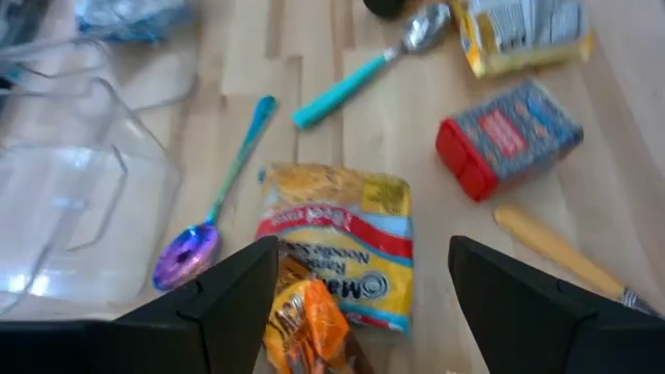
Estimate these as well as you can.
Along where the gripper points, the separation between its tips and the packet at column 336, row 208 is 12.6 cm.
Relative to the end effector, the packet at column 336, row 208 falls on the left.
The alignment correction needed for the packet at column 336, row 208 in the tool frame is 1.0 cm to the left and 3.9 cm down.
